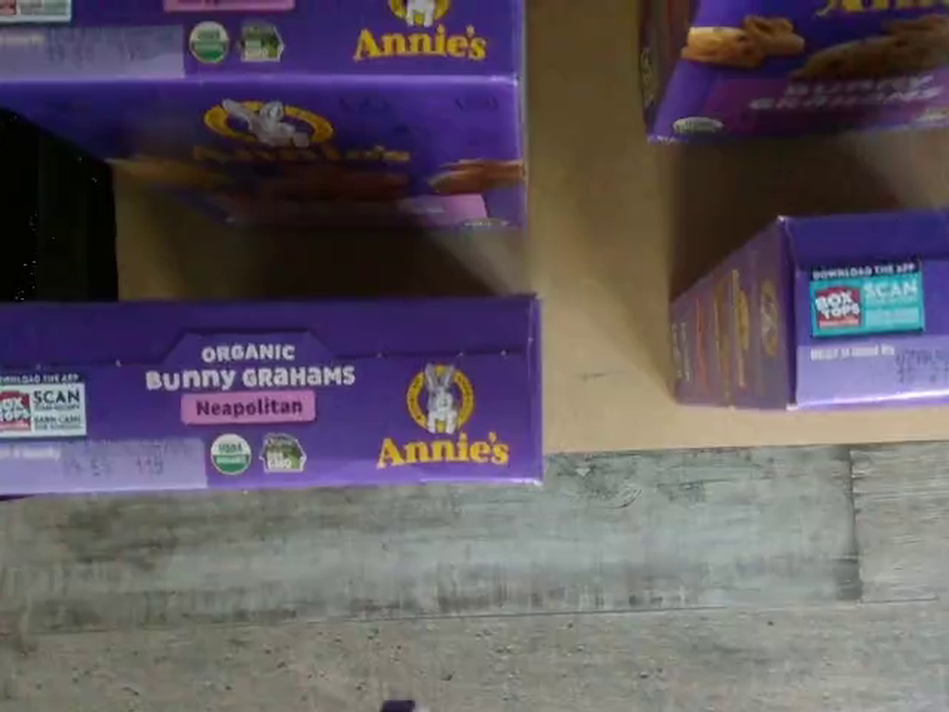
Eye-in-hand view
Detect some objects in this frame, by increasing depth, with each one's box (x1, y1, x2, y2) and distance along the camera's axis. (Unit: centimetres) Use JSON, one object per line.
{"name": "purple cracker box", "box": [672, 212, 949, 409], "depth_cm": 20.2}
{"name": "purple cracker box", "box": [0, 297, 541, 495], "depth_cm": 21.2}
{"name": "purple cracker box", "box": [0, 0, 525, 228], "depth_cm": 23.6}
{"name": "purple cracker box", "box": [641, 0, 949, 141], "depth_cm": 31.6}
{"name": "brown cardboard sheet", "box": [116, 0, 949, 451], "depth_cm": 40.6}

